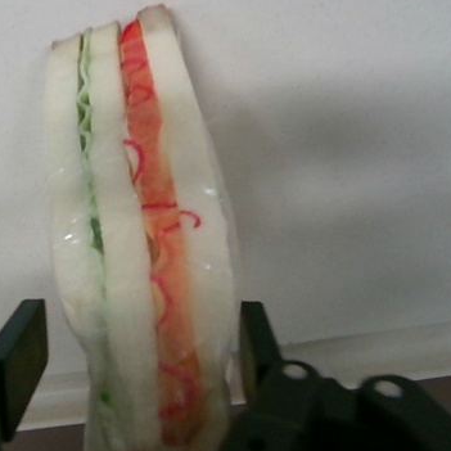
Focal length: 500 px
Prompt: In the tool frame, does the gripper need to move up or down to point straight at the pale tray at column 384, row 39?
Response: Shift up.

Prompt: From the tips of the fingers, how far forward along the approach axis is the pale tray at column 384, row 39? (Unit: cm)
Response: It's 4.1cm.

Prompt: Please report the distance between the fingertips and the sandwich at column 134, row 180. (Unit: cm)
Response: I estimate 5.2cm.

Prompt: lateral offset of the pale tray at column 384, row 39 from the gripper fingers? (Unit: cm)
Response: I'd say 8.9cm right.

